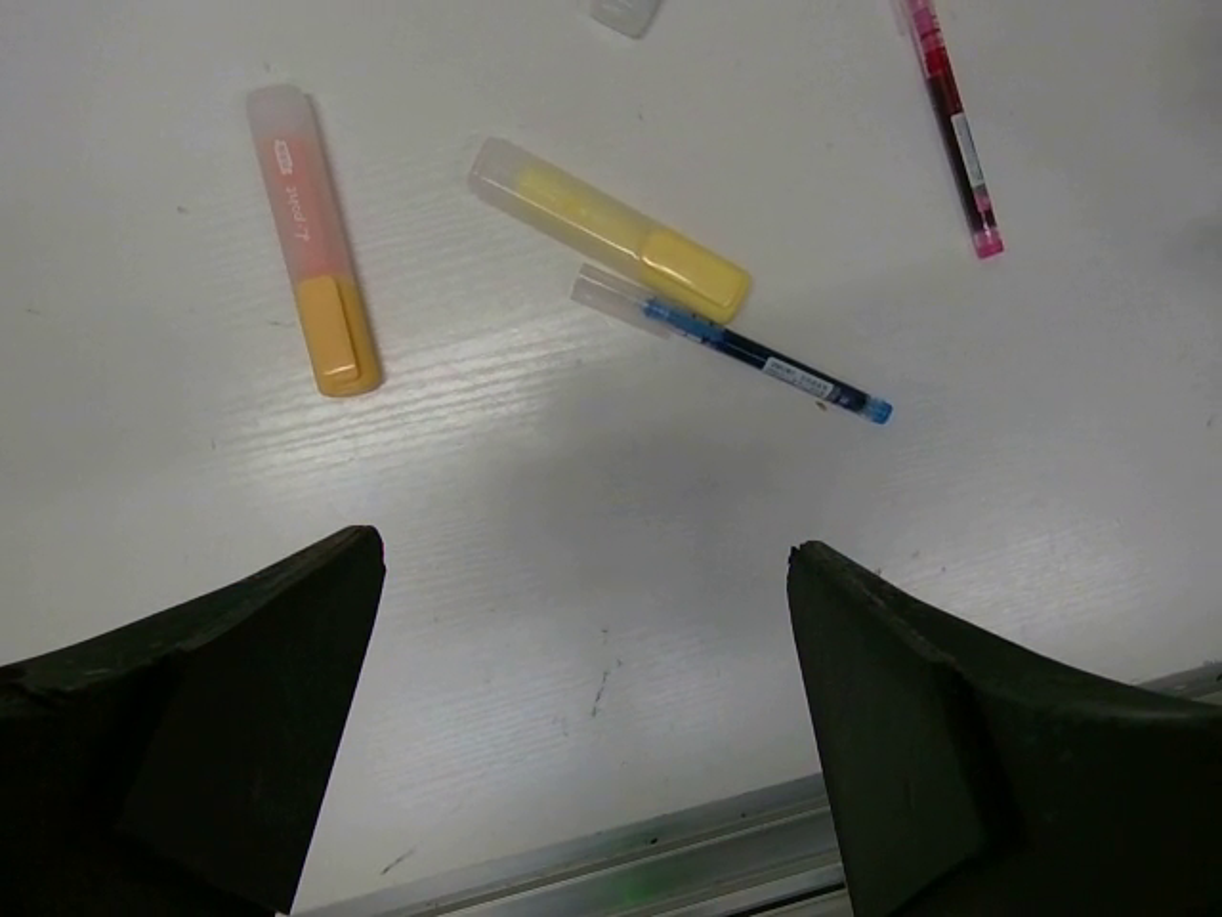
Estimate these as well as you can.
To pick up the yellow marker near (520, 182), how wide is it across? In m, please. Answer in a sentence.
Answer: To fit around the yellow marker near (520, 182), the fingers should spread 0.023 m.
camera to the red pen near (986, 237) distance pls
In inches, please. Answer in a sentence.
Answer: The red pen near (986, 237) sits 12.2 in from the camera.
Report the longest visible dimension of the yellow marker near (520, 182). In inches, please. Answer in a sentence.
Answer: Lengthwise, the yellow marker near (520, 182) comes in at around 4.6 in.
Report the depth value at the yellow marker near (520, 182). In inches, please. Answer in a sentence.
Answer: The estimated depth of the yellow marker near (520, 182) from the camera is 11.4 in.
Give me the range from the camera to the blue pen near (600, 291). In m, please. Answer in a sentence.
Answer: Seen from the camera, the blue pen near (600, 291) lies at a depth of 0.303 m.
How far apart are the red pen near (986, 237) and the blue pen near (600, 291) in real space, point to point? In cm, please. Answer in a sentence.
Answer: The actual distance between the red pen near (986, 237) and the blue pen near (600, 291) is close to 16.2 cm.
